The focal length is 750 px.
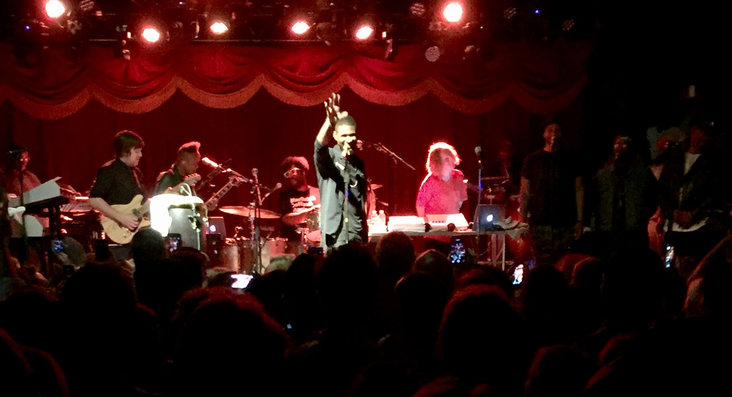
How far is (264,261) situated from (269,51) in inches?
115

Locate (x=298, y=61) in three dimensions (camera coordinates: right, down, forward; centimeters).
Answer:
(-91, -185, 1008)

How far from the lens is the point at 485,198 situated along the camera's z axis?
10.8 metres

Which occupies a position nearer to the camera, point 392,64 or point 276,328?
point 276,328

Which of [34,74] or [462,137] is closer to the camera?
[34,74]

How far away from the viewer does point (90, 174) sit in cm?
1159

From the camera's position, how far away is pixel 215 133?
1198cm

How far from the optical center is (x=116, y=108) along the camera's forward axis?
9.83 m

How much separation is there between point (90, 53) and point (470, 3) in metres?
4.96

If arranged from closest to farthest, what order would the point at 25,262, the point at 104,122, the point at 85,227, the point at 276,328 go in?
1. the point at 276,328
2. the point at 25,262
3. the point at 85,227
4. the point at 104,122

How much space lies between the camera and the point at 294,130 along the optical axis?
12147mm

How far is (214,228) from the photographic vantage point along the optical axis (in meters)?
8.93

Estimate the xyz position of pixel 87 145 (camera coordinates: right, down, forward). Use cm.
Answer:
(-440, -84, 1158)

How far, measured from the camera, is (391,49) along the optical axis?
9957mm

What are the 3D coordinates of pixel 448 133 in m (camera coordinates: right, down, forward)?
(1.31, -1.04, 12.19)

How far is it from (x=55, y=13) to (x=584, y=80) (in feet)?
22.2

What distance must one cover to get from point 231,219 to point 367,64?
3.73 metres

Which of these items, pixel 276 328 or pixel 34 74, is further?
pixel 34 74

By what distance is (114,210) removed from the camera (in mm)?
7934

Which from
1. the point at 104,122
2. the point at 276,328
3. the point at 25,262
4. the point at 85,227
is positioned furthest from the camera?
the point at 104,122

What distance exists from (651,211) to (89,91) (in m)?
7.13

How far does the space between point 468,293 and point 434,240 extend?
6.30m

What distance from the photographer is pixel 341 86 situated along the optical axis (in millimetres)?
10115
